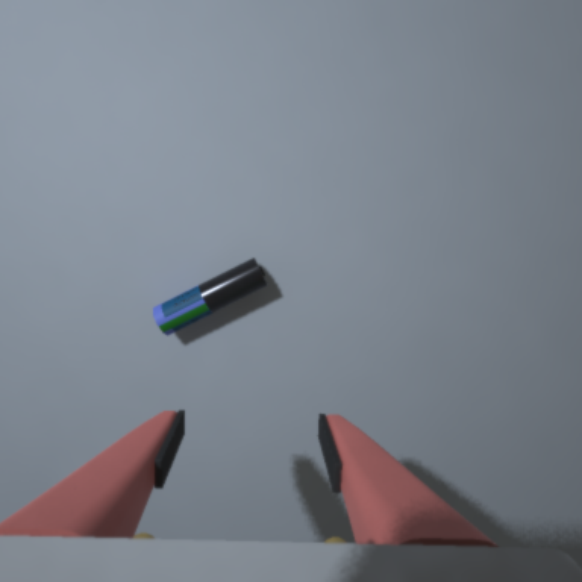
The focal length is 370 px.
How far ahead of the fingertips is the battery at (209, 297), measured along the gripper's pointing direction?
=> 71 mm
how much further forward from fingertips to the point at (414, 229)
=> 93 mm
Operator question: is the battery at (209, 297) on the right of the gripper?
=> No
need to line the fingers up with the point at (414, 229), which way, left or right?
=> Right
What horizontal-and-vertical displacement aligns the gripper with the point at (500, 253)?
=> Right: 148 mm, then up: 59 mm
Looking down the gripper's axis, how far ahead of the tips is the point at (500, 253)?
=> 94 mm
